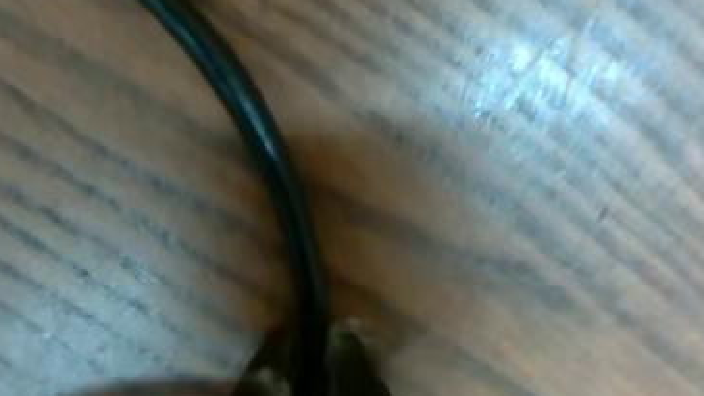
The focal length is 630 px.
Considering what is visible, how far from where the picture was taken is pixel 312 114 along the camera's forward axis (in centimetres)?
8.8

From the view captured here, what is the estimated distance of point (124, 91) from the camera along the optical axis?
85mm

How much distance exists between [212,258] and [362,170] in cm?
2.6

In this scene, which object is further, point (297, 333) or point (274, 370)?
point (297, 333)

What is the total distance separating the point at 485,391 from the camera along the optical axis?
0.345ft

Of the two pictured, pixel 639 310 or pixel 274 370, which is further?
pixel 639 310

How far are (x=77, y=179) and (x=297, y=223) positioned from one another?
0.107 ft

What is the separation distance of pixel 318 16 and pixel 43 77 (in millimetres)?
39

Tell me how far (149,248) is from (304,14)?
1.65 inches

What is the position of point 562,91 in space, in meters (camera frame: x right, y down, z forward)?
(0.030, -0.015, 0.088)

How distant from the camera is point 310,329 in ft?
0.319

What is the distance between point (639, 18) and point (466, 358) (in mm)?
57

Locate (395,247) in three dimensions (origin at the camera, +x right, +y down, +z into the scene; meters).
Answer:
(0.006, 0.007, 0.095)

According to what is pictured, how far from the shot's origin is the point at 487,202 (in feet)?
0.308

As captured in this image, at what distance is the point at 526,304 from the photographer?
100 mm

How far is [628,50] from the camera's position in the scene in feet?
0.284

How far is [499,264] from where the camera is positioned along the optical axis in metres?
0.097

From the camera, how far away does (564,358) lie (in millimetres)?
104

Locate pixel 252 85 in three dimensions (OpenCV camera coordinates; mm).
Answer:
(-14, -16, 85)
